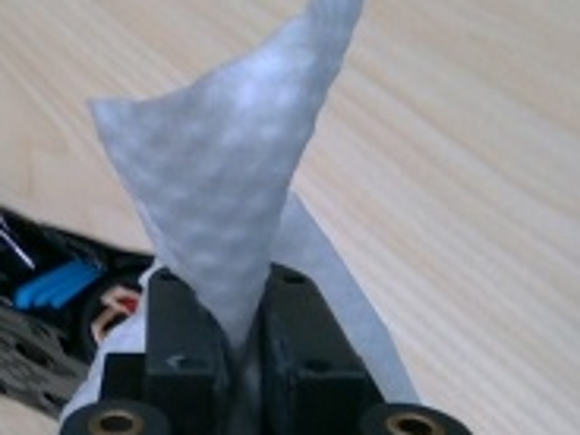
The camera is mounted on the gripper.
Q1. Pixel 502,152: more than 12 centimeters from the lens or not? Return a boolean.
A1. True

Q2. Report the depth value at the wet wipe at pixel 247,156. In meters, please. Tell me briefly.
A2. The distance between the lens and the wet wipe at pixel 247,156 is 0.085 meters.

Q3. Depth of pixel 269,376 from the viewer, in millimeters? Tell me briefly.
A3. Pixel 269,376 lies at roughly 84 millimeters from the camera.

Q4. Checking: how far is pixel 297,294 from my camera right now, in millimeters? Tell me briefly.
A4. Seen from the camera, pixel 297,294 lies at a depth of 95 millimeters.

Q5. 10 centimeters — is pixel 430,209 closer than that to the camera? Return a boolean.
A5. False

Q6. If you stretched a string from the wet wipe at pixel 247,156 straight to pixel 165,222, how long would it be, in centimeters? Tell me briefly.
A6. The 3D distance between the wet wipe at pixel 247,156 and pixel 165,222 comes to 1.4 centimeters.

